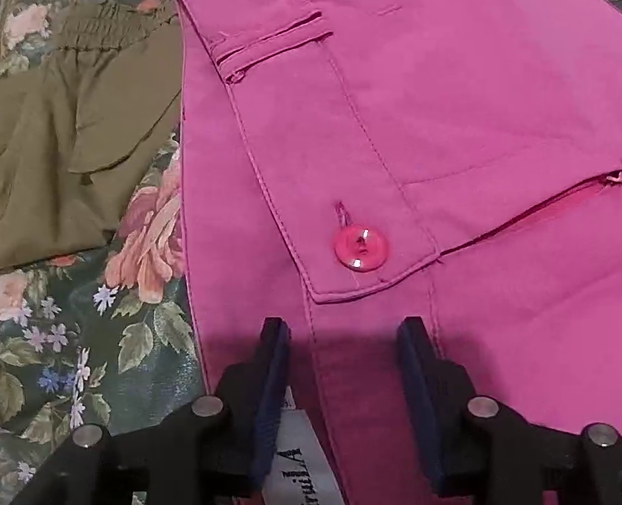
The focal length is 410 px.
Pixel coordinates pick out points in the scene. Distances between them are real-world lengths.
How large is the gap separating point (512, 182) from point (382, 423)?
0.297 feet

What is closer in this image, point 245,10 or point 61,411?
point 245,10

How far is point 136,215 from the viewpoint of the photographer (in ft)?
0.501

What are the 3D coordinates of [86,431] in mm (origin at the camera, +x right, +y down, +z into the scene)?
(-47, 37, 69)

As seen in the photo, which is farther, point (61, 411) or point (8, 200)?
point (8, 200)

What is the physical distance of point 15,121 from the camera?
0.772 ft

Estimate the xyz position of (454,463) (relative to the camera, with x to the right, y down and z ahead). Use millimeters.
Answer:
(26, 41, 66)

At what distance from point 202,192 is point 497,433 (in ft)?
0.366

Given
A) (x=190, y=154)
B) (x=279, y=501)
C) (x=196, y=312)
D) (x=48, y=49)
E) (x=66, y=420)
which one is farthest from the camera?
(x=48, y=49)

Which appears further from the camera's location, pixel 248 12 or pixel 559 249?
pixel 248 12

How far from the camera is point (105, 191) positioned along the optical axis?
22.5 centimetres

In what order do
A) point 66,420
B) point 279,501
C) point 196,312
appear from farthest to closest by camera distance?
point 66,420, point 196,312, point 279,501

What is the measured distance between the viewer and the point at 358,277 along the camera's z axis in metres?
0.116

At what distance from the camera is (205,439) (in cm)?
7.3

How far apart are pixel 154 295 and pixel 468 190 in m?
0.110

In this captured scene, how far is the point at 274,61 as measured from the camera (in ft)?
0.477

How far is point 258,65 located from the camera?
146mm

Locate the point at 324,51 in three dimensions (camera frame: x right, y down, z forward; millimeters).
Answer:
(4, -79, 147)

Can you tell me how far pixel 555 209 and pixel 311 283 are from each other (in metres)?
0.091

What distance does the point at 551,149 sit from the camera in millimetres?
132

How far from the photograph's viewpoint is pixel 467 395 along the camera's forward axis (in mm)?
82

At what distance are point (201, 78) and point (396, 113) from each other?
0.080 metres
